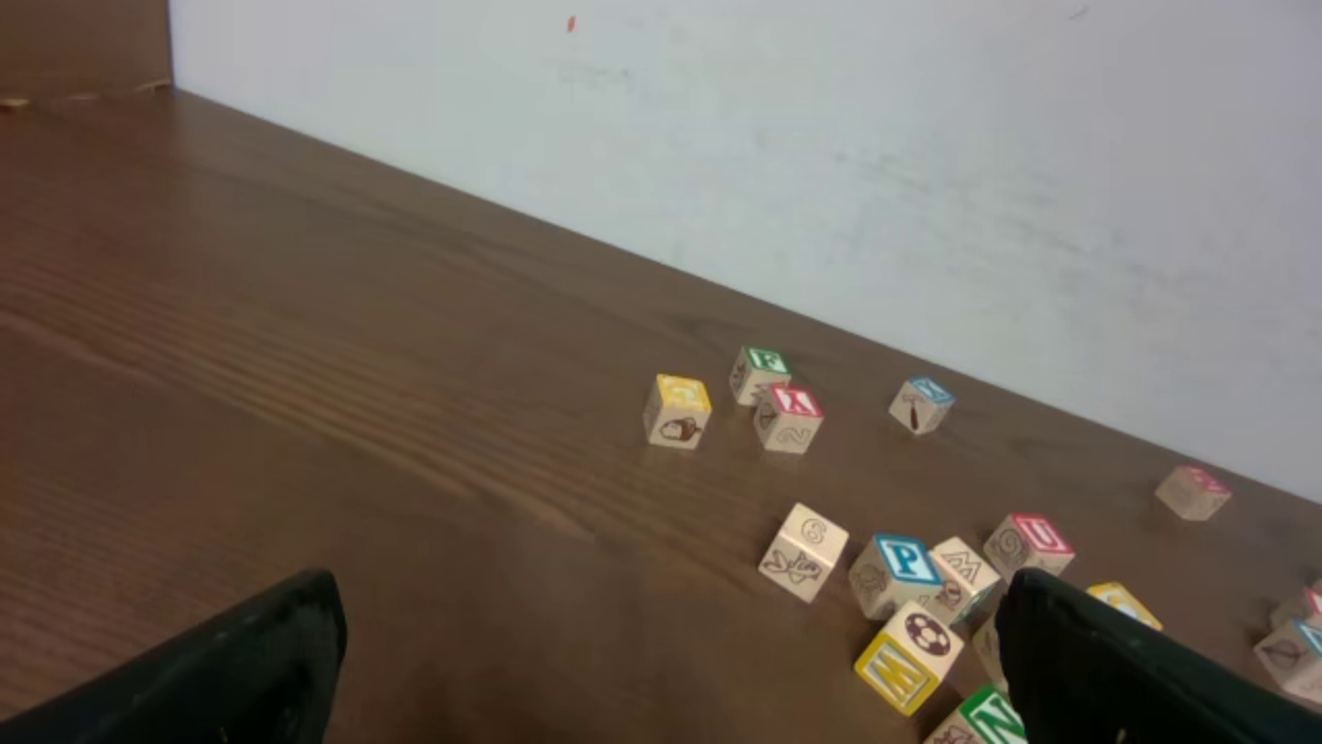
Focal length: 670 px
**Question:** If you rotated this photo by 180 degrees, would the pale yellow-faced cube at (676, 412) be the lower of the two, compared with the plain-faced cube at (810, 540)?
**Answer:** yes

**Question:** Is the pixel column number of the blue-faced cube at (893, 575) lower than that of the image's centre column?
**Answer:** no

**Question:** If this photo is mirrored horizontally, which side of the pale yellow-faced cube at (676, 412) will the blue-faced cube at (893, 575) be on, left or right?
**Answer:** left

